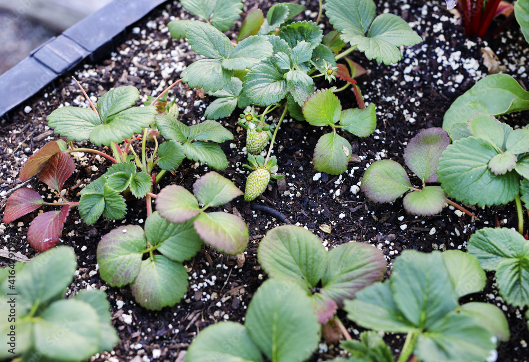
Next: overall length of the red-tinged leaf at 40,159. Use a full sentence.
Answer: The estimated length of the red-tinged leaf at 40,159 is 0.040 m.
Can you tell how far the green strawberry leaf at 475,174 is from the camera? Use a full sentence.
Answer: The camera depth at the green strawberry leaf at 475,174 is 0.380 m.
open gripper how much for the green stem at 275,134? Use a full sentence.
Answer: The green stem at 275,134 is roughly 0.002 m across.
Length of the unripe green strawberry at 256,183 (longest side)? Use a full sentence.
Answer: The maximum extent of the unripe green strawberry at 256,183 is roughly 0.025 m.
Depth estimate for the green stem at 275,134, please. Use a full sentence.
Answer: The depth of the green stem at 275,134 is 0.444 m.
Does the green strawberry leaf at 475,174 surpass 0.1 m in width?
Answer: no
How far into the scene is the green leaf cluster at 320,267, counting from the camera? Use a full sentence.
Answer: The camera is separated from the green leaf cluster at 320,267 by 0.360 m.
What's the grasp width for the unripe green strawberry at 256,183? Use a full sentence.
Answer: The unripe green strawberry at 256,183 measures 0.015 m across.
